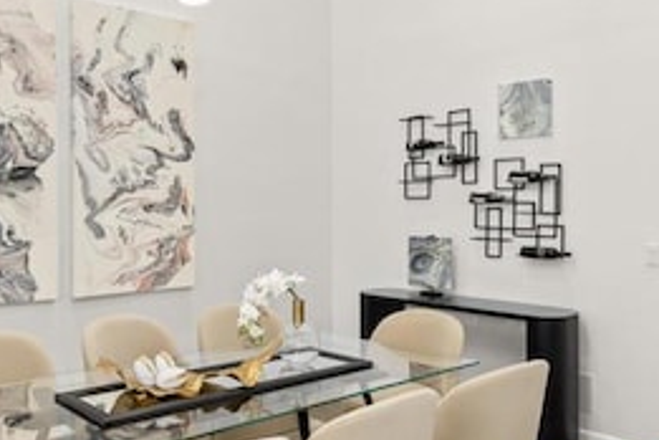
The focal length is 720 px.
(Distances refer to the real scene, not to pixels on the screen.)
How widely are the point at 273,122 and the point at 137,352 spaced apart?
2328mm

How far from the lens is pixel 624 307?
4.21m

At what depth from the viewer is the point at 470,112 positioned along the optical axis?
4.82 meters

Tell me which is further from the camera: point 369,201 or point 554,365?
point 369,201

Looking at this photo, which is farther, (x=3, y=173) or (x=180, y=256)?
(x=180, y=256)

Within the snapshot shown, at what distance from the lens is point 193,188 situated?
15.1 feet

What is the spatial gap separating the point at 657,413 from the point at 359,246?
7.29 ft

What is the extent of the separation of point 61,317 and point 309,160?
87.5 inches

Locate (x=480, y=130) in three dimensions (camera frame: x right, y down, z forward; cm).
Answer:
(95, -58, 477)

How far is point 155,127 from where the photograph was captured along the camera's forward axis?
172 inches

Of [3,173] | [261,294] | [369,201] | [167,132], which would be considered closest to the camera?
[261,294]

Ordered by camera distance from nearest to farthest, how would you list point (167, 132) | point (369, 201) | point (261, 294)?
point (261, 294) < point (167, 132) < point (369, 201)

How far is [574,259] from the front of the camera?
439cm

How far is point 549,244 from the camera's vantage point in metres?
4.48

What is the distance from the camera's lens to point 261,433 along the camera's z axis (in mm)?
3185

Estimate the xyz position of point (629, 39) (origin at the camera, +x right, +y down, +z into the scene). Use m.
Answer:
(1.62, -0.99, 4.12)

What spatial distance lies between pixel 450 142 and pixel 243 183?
1421 mm

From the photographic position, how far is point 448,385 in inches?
148

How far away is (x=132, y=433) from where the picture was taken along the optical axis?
7.02 feet

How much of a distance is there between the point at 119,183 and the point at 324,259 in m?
1.90

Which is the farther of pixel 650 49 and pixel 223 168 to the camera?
pixel 223 168

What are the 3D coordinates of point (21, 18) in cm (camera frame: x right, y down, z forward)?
(-167, -109, 374)

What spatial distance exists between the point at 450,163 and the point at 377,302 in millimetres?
1046
